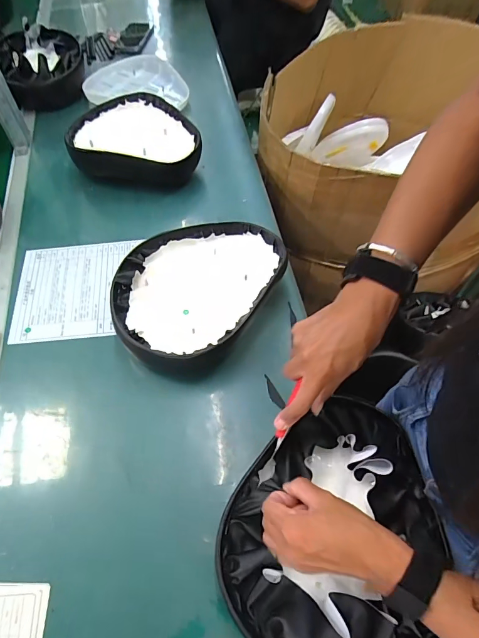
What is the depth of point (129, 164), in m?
0.715
